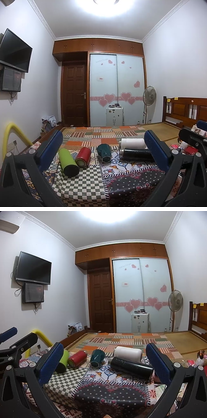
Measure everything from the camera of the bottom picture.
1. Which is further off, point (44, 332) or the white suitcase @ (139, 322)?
I think the white suitcase @ (139, 322).
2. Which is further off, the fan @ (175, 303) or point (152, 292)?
I think point (152, 292).
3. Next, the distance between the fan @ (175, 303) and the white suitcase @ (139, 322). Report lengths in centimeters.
roughly 84.0 centimeters
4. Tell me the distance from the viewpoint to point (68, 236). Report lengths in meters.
Close to 1.676 meters.
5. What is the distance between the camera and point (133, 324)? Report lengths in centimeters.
Close to 194.9 centimeters.
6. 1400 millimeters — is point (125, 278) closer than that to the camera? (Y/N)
N
